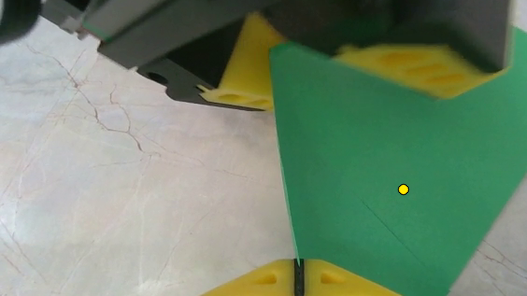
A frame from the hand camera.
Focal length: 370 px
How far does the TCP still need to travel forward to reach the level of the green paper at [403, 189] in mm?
43 mm

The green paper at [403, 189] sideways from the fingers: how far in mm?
37 mm right

